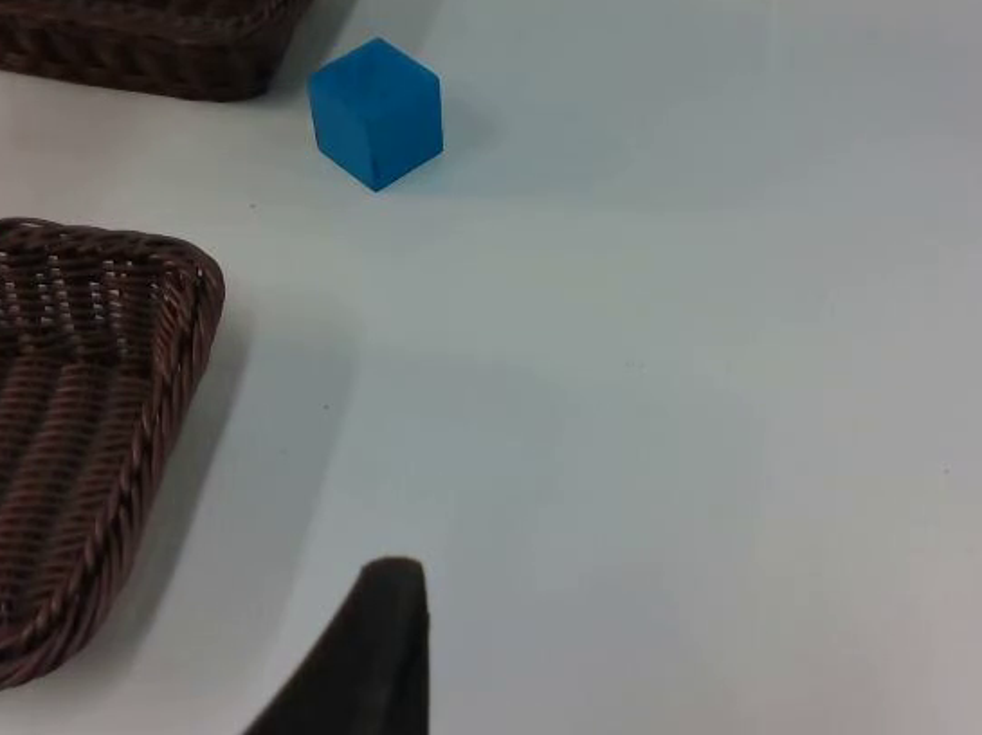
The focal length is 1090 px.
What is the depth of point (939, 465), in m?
0.456
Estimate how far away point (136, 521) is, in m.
0.382
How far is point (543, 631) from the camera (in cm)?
41.1
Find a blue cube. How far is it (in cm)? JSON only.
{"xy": [375, 99], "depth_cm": 54.3}
